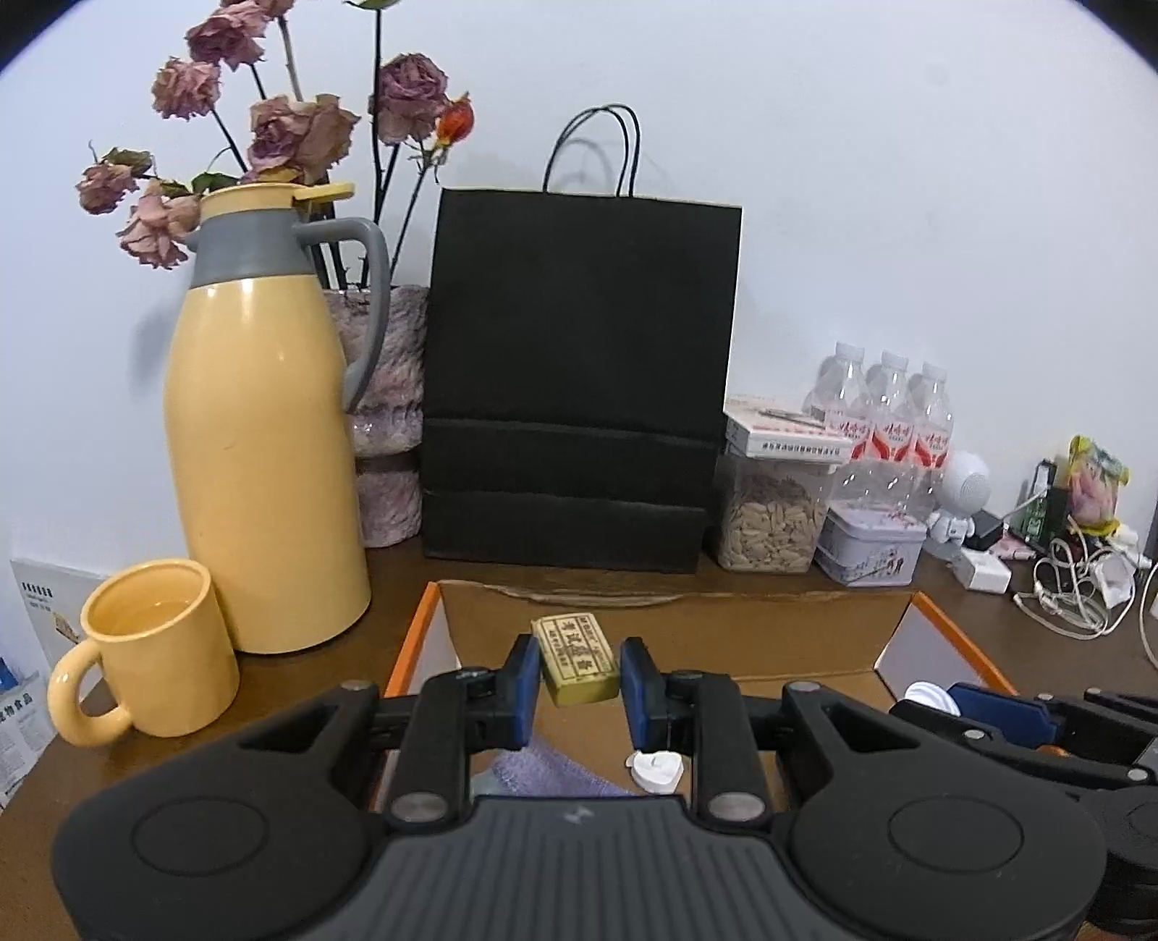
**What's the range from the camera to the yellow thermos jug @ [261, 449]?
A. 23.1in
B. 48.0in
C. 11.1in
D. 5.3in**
C. 11.1in

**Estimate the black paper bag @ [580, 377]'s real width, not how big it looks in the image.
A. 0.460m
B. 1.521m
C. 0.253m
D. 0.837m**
C. 0.253m

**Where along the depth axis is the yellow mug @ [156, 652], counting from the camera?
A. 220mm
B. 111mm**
A. 220mm

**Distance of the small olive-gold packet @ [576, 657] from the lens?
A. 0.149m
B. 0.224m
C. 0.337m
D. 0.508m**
A. 0.149m

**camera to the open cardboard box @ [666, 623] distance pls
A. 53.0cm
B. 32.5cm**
B. 32.5cm

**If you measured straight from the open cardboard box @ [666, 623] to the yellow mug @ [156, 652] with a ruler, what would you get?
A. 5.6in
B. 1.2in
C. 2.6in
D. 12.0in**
D. 12.0in

